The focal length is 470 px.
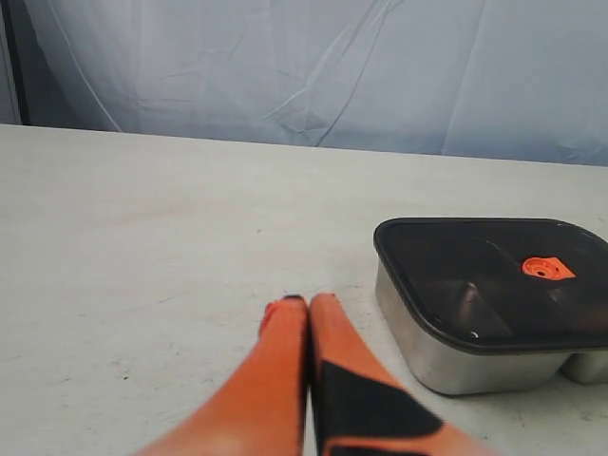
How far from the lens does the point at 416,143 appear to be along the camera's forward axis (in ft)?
2.449

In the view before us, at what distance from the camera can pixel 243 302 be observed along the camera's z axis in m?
0.383

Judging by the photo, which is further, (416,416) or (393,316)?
(393,316)

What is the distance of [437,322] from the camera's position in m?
0.300

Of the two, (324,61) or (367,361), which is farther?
(324,61)

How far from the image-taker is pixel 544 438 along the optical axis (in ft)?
1.024

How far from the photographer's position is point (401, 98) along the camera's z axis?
70.4 cm

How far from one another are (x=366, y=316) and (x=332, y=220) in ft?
0.465

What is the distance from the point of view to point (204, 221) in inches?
18.52

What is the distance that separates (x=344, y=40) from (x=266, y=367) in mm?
627

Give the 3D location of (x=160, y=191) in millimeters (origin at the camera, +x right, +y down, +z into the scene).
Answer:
(-155, -17, 509)

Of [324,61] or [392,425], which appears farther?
[324,61]

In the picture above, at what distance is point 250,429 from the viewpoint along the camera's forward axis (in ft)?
0.209

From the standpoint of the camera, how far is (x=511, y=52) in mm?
682

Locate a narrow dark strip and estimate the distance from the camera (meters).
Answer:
(17, 76), 0.677 meters

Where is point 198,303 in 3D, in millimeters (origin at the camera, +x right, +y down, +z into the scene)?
(-83, 77, 373)

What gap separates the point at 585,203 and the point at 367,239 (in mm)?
351

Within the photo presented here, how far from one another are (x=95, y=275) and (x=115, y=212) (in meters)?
0.094
